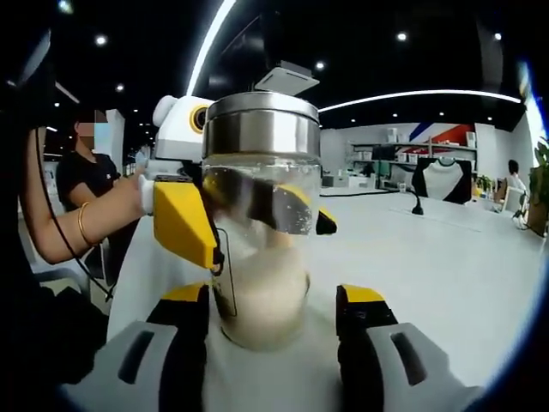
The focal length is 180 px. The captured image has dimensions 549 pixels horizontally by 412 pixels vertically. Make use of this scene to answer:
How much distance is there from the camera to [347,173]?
12.260 ft

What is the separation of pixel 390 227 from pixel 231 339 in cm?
32.0

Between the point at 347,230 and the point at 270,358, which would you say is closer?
the point at 270,358

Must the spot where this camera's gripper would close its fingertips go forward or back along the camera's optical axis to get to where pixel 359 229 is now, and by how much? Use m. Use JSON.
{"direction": "forward", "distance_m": 0.157}

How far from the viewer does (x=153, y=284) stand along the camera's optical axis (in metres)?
0.128

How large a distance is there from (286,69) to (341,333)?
3.219m

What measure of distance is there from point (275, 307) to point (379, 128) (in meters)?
5.946

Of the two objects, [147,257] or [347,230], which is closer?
[147,257]

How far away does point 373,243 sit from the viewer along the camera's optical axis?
224 millimetres

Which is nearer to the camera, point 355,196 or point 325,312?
point 325,312

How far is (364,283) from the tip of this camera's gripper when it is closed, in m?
0.074

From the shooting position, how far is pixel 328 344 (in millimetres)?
80

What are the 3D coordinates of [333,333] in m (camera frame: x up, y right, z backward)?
(-0.080, 0.039, -0.088)

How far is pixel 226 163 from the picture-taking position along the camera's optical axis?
0.227 feet

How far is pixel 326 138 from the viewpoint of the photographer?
5329 mm

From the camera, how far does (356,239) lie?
0.804 ft

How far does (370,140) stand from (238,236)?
233.73 inches

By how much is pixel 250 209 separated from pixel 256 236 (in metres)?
0.010

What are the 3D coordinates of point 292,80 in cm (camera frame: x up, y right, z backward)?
(223.9, 37.8, -267.1)

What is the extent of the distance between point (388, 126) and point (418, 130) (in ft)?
3.220

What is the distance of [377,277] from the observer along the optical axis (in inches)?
5.68

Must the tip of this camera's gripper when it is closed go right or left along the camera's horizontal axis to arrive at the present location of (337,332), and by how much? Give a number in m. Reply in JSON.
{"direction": "right", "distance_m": 0.025}

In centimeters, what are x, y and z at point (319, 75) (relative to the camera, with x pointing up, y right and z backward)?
(263.0, 96.2, -287.8)

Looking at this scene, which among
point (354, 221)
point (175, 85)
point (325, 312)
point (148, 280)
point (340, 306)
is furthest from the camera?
point (175, 85)

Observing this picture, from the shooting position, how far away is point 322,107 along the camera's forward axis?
4.181 meters

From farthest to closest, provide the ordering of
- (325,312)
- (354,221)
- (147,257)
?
(354,221) > (147,257) > (325,312)

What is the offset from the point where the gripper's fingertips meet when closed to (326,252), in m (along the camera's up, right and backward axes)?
(-0.002, 0.054, -0.079)
